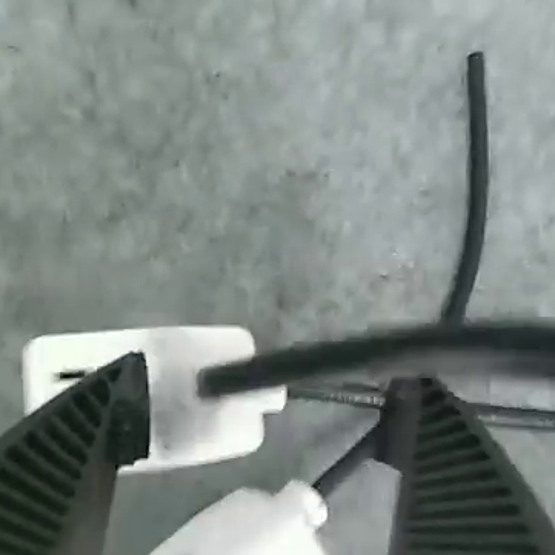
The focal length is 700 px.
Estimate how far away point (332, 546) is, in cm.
16.7
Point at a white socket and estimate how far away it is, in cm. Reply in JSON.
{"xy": [180, 437], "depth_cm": 15.3}
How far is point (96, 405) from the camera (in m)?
0.116
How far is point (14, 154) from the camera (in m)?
0.166
